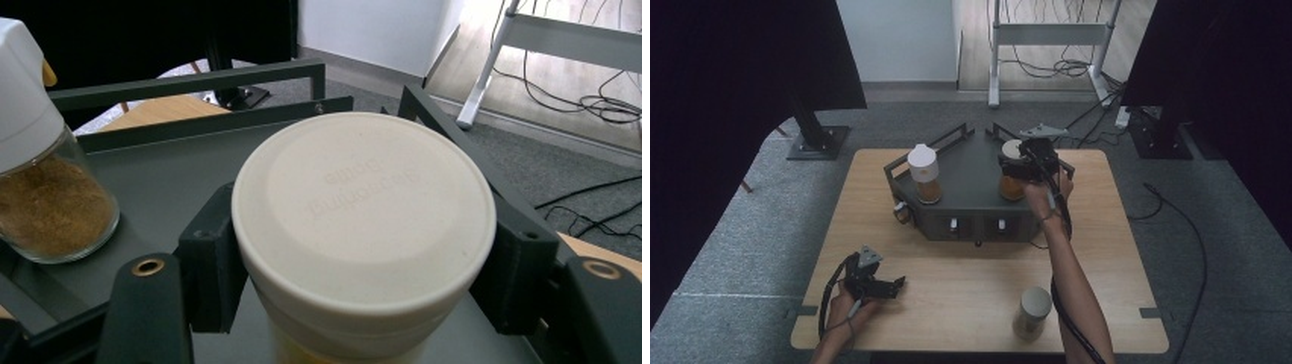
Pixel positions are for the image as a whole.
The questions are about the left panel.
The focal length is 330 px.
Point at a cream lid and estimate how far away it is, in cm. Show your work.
Pixel: (364, 228)
Endpoints: (236, 237), (492, 237)
Span in pixels = 492 − 236 = 256 px
Real span ≈ 5.4 cm
Depth = focal length × real span ÷ span in pixels = 330 × 5.4 ÷ 256 = 7.0 cm
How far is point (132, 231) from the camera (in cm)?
22.1
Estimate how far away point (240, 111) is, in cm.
29.8
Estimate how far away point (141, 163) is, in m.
0.270
